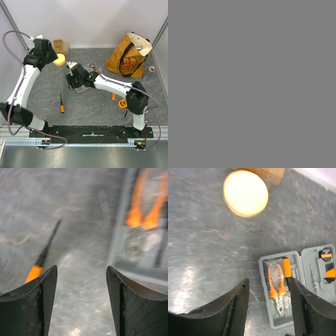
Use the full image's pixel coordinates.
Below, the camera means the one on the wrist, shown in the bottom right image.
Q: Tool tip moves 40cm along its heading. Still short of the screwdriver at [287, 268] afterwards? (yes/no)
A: no
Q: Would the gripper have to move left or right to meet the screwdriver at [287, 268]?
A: right
